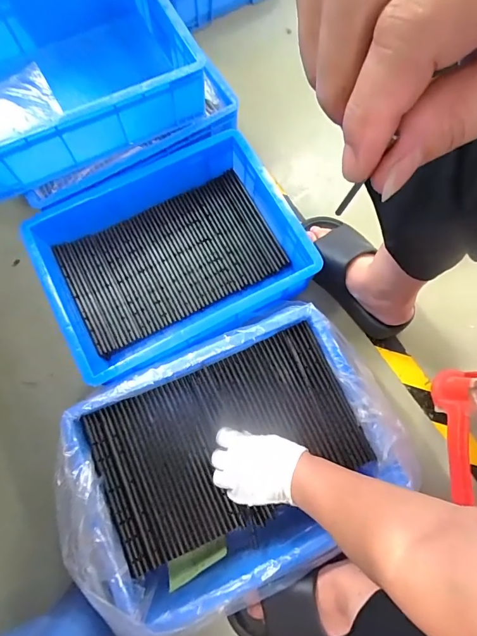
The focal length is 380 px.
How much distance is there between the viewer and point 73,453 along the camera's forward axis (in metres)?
0.52

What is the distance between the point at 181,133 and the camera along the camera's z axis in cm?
69.8

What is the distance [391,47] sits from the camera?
105mm

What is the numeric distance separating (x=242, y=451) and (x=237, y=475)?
0.097 feet

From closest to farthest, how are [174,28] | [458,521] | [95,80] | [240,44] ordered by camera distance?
[458,521] → [174,28] → [95,80] → [240,44]

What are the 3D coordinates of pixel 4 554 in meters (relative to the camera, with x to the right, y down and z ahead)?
(-0.352, 0.355, 0.576)

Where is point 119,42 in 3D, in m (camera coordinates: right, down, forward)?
(-0.235, -0.547, 0.760)

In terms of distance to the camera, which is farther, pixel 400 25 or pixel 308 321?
pixel 308 321

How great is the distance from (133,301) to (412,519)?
543 mm

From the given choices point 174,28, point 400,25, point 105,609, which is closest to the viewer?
point 400,25

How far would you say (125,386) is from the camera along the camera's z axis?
0.56m

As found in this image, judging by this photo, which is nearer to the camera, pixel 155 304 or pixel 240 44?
pixel 155 304

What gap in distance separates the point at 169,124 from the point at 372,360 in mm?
552

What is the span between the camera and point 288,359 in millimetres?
595

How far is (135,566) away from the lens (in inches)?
20.02

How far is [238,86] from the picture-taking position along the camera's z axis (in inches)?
40.38

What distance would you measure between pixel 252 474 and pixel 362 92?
44.1cm

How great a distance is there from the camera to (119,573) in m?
0.49

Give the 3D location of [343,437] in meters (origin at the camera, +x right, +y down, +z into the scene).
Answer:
(0.154, 0.174, 0.561)

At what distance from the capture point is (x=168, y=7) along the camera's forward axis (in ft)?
2.03

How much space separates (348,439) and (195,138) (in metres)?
0.58

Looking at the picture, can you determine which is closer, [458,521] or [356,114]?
[356,114]

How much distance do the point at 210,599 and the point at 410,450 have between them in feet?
1.06
